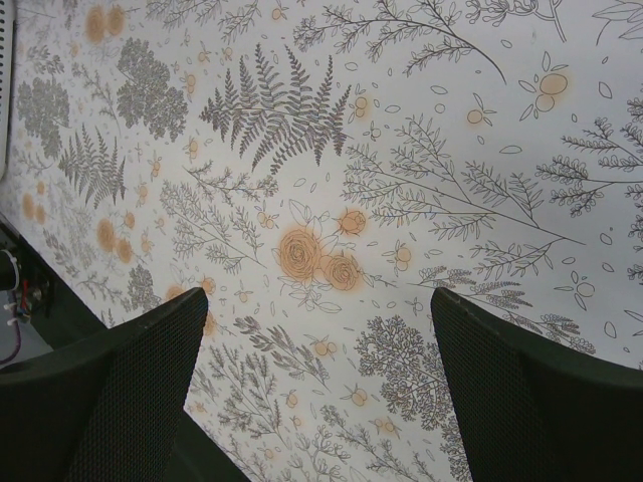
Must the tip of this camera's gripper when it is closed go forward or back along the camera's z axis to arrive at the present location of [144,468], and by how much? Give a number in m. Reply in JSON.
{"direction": "back", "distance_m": 0.052}

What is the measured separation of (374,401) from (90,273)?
15.95 inches

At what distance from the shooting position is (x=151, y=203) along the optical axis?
16.46 inches

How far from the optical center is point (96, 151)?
1.525ft

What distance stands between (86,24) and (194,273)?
0.319 meters

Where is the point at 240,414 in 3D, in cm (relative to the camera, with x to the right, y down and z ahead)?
(-7.9, 16.3, 38.0)

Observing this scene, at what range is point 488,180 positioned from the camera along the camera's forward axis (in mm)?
235

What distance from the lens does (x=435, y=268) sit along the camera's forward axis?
0.851 ft

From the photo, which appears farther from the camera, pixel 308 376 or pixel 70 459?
pixel 308 376

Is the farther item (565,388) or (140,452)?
(140,452)

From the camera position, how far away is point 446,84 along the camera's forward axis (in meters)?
0.242

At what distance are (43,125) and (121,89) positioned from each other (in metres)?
0.191

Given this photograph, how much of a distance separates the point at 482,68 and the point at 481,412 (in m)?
0.201

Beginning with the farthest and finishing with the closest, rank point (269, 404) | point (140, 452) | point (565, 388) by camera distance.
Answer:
point (269, 404)
point (140, 452)
point (565, 388)

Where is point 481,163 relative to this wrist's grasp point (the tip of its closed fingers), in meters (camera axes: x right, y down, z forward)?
(0.097, -0.069, 0.087)

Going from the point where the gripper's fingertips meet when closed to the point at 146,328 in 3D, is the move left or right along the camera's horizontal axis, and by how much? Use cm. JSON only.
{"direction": "left", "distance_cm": 4.4}

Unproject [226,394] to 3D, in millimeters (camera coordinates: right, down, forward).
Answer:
(-94, 147, 388)

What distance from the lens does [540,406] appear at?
0.247ft

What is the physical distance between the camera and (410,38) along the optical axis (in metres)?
0.251

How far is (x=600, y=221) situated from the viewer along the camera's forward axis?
20.7 cm

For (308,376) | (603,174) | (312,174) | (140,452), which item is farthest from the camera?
(308,376)

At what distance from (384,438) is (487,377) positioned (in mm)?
226

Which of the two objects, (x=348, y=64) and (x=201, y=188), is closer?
(x=348, y=64)

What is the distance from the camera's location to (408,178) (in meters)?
0.262

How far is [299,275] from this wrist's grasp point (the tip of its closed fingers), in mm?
172

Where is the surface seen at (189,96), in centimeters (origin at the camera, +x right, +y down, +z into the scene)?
(-12.4, -13.9, 36.8)

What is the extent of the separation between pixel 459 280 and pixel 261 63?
0.746 feet
